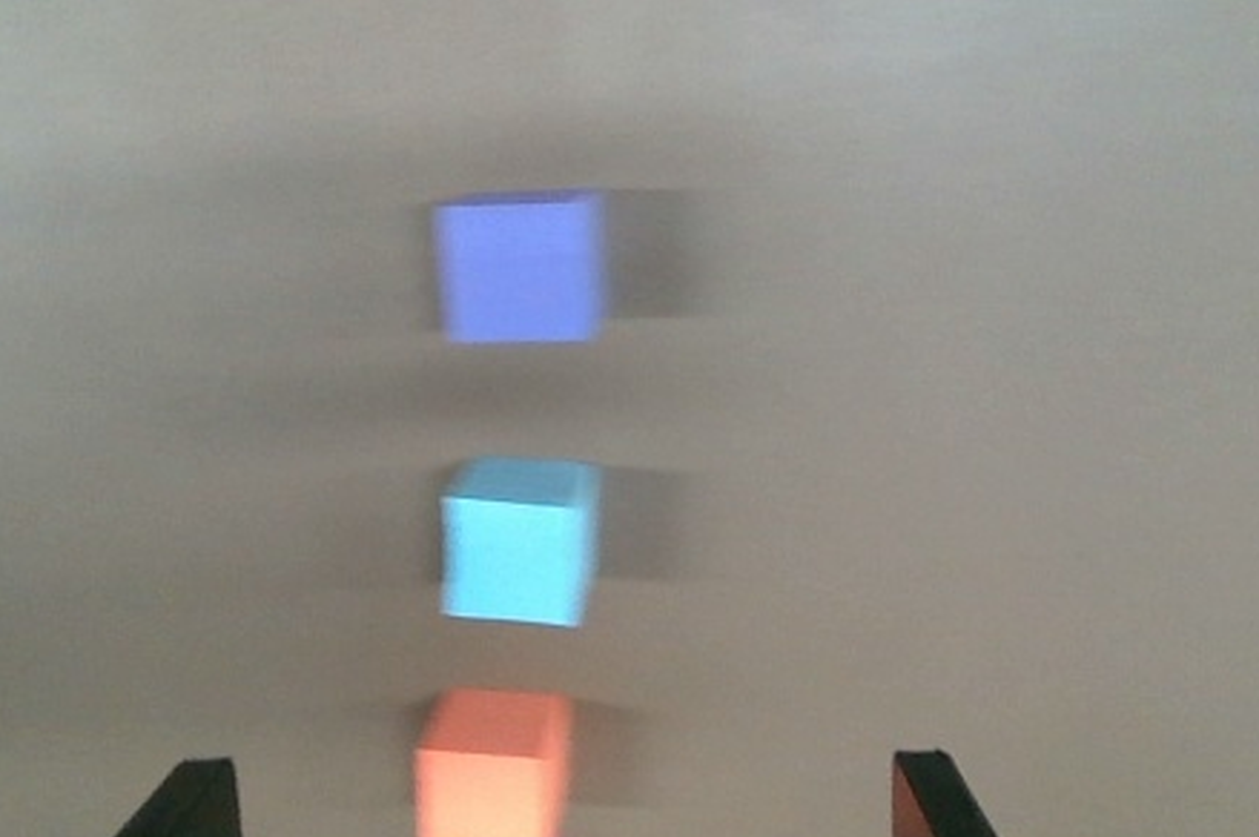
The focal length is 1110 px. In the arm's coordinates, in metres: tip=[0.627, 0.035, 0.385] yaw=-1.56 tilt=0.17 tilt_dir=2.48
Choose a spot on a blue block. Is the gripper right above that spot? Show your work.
Blue block: pixel (514, 514)
Where the gripper would land: (694, 297)
Error right in the picture ≈ -0.080 m
Error up in the picture ≈ -0.091 m
Picture right, in the arm's axes = (cos(yaw), sin(yaw)) = (cos(-1.56), sin(-1.56)) = (0.011, -1.000)
Picture up, in the arm's axes = (-sin(yaw), cos(yaw)) = (1.000, 0.011)
Move = error right · picture right + error up · picture up = -0.080 · (0.011, -1.000) + (-0.091) · (1.000, 0.011) = (-0.092, 0.079) m
New position = tip + move = (0.627, 0.035) + (-0.092, 0.079) = (0.535, 0.114) m
Length of the move = √((-0.092)² + 0.079²) = 0.121 m
Lined up (within 0.02 m)? 0.121 ≥ 0.02, so no
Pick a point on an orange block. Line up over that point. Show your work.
Orange block: pixel (497, 743)
Where the gripper would land: (694, 297)
Error right in the picture ≈ -0.097 m
Error up in the picture ≈ -0.221 m
Picture right, in the arm's axes = (cos(yaw), sin(yaw)) = (cos(-1.56), sin(-1.56)) = (0.011, -1.000)
Picture up, in the arm's axes = (-sin(yaw), cos(yaw)) = (1.000, 0.011)
Move = error right · picture right + error up · picture up = -0.097 · (0.011, -1.000) + (-0.221) · (1.000, 0.011) = (-0.222, 0.095) m
New position = tip + move = (0.627, 0.035) + (-0.222, 0.095) = (0.405, 0.130) m
Length of the move = √((-0.222)² + 0.095²) = 0.241 m
Lined up to begin with (within 0.02 m)? 0.241 ≥ 0.02, so no
